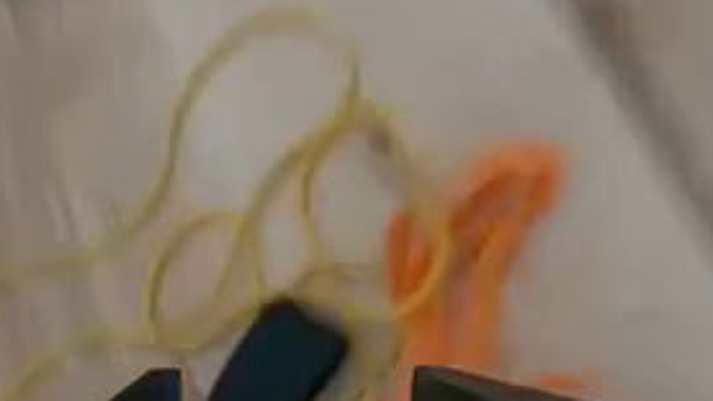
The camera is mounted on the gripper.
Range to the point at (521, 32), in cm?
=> about 20.9 cm
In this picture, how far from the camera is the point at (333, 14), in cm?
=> about 22.1 cm
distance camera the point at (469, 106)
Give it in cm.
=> about 20.6 cm
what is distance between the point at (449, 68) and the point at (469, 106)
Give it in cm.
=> about 1.1 cm
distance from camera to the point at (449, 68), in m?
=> about 0.210 m
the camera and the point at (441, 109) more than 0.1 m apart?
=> yes
